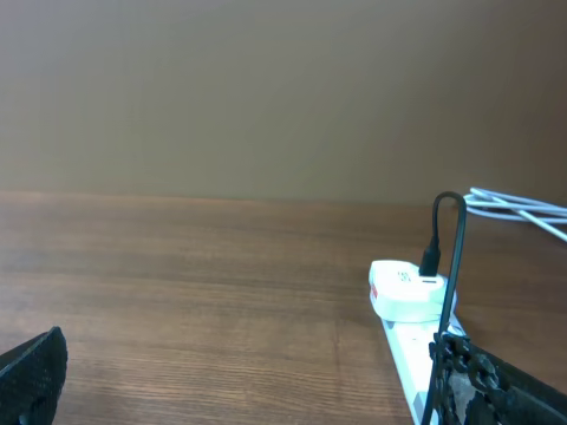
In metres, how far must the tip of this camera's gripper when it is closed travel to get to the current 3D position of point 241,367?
0.252

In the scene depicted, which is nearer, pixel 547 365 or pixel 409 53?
pixel 547 365

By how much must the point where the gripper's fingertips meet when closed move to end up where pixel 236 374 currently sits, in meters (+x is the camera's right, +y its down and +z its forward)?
(-0.031, 0.101, 0.223)

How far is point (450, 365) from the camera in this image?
9.2 cm

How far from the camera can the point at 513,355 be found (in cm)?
36.6

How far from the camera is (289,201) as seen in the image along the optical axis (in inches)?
25.55

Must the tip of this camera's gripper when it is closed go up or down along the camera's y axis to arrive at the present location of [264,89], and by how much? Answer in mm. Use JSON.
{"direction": "up", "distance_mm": 220}

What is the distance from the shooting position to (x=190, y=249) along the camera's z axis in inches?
19.37

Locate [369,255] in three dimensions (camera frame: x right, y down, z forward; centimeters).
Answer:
(10.9, 5.6, 50.6)

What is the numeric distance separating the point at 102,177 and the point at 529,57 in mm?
679

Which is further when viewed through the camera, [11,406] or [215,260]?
[215,260]

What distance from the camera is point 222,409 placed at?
0.288 m

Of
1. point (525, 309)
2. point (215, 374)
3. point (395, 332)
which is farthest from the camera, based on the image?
point (525, 309)

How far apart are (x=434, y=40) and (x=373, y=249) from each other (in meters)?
0.307

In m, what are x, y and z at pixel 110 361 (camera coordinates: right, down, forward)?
(-0.149, 0.129, 0.317)

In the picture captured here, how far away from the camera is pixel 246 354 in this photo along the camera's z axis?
1.111 feet

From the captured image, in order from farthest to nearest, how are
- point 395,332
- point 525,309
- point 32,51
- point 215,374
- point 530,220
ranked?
point 530,220 > point 32,51 > point 525,309 > point 395,332 > point 215,374

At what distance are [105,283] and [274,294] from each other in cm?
19.0

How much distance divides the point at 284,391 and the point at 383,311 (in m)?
0.116

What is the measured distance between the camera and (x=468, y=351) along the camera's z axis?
0.086 m

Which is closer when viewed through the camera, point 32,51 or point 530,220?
point 32,51

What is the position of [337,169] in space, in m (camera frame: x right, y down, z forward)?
(0.086, -0.070, 0.635)

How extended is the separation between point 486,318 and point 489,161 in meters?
0.318

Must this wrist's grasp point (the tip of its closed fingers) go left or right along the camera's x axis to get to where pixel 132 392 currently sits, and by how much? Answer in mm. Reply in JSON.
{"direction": "left", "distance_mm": 111}

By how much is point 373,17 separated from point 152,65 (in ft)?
1.060

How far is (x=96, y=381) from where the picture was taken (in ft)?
0.977

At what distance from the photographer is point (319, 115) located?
0.595 metres
